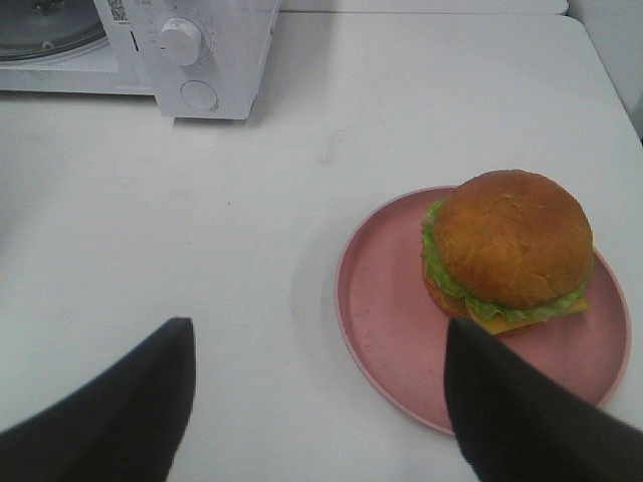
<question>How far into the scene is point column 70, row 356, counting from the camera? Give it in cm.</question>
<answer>37.3 cm</answer>
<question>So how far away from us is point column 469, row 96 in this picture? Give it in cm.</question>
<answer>55.5 cm</answer>
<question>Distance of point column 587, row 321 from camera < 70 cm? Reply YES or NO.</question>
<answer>YES</answer>
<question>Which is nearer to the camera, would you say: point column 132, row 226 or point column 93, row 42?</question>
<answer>point column 132, row 226</answer>
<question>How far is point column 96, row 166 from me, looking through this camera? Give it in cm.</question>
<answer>50.1 cm</answer>
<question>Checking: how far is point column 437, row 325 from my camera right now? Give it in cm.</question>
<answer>37.0 cm</answer>
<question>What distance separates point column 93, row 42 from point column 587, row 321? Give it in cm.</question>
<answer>53.1 cm</answer>
